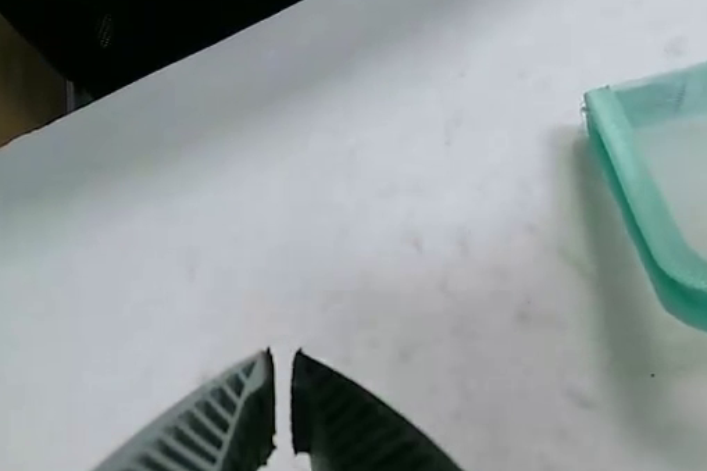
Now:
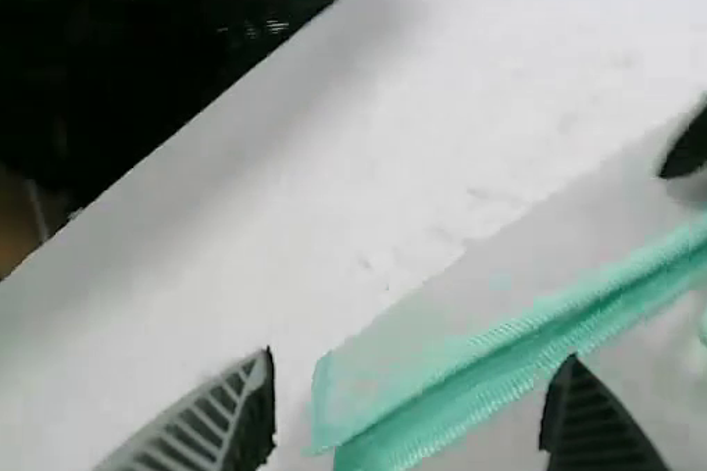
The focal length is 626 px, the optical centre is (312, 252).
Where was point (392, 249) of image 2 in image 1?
[453, 234]
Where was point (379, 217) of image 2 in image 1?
[446, 190]
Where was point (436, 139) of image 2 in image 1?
[547, 112]
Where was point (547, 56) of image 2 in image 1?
out of view
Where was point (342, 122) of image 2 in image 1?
[427, 65]
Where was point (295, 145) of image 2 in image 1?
[360, 77]
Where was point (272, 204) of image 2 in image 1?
[312, 141]
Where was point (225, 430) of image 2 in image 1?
on the gripper
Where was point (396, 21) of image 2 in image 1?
out of view
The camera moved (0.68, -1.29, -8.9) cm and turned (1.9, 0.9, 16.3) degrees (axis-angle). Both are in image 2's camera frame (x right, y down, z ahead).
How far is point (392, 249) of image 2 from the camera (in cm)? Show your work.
In image 1: (453, 234)
Lens distortion: small
With the camera's turn undone = (453, 234) rotated by (-1.9, -0.9, -16.3) degrees = (435, 217)
Shift in x = 435 - 392 = 43 px
Pixels from centre = 435 - 312 = 123 px
Depth = (focal length × move right - pixels from centre × move ahead) / shift = (626 × 0.68 - 123 × (-8.9)) / 43 = (425.68 - (-1094.7)) / 43 = 1520.38 / 43 = 35.4 cm
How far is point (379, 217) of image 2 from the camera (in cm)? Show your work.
In image 1: (446, 190)
Lens distortion: small
With the camera's turn undone = (446, 190) rotated by (-1.9, -0.9, -16.3) degrees = (416, 177)
Shift in y = 177 - 217 = -40 px
Pixels from centre = 177 - 252 = -75 px
Depth = (focal length × move down - pixels from centre × move ahead) / shift = (626 × (-1.29) - (-75) × (-8.9)) / (-40) = (-807.54 - 667.5) / (-40) = -1475.04 / (-40) = 36.9 cm
